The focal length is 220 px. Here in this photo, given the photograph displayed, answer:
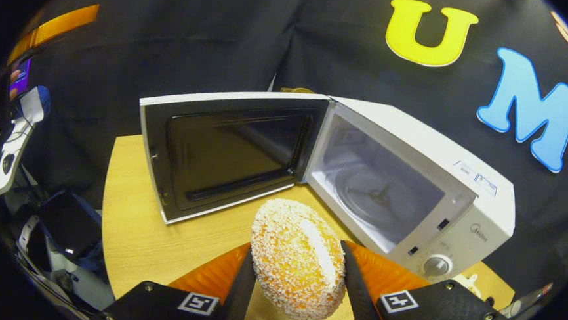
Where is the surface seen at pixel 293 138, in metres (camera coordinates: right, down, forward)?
(0.018, -0.048, 0.406)

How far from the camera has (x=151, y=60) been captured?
849mm

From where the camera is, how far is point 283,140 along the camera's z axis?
0.393 meters

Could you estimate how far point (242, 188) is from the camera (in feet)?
1.258

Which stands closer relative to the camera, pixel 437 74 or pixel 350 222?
pixel 350 222

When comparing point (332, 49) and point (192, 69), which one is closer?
point (332, 49)

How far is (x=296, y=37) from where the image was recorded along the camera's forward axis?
0.851 meters

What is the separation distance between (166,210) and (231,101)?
0.725ft

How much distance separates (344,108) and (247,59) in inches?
33.86

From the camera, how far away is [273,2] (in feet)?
2.710

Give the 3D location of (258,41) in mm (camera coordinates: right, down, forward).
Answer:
(-146, -704, 932)

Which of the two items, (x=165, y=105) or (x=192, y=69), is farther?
(x=192, y=69)

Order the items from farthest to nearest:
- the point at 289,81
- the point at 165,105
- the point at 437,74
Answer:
the point at 289,81 > the point at 437,74 > the point at 165,105

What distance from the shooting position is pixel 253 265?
120 millimetres

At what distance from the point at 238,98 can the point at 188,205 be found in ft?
0.704

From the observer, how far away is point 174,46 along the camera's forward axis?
885mm

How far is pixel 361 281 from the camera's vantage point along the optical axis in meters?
0.085

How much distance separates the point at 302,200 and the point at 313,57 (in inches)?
28.94

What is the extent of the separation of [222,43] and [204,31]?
0.141 meters

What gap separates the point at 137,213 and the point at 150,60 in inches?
39.57

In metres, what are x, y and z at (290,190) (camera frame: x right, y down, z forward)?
(0.014, 0.079, 0.475)

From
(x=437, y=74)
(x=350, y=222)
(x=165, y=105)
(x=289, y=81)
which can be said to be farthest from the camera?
(x=289, y=81)

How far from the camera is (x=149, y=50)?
2.675 ft
